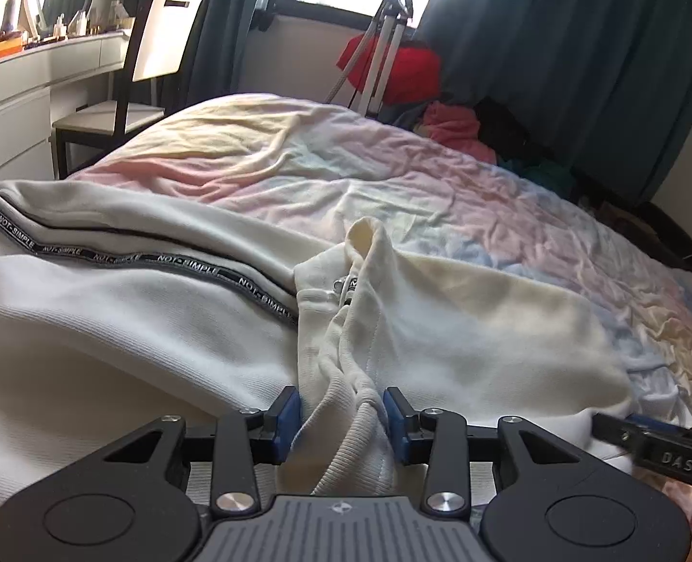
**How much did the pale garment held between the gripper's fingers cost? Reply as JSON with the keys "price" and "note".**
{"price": null, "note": "The photo doesn't show what the garment cost."}

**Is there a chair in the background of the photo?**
Yes, there is a chair at the upper left.

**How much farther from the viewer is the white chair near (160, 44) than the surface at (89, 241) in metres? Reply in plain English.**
Along the optical axis, the white chair near (160, 44) is offset behind the surface at (89, 241) by 0.77 m.

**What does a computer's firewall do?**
Filters network traffic to block unwanted connections.

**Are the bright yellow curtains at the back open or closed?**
The curtains are dark blue-grey, not yellow.

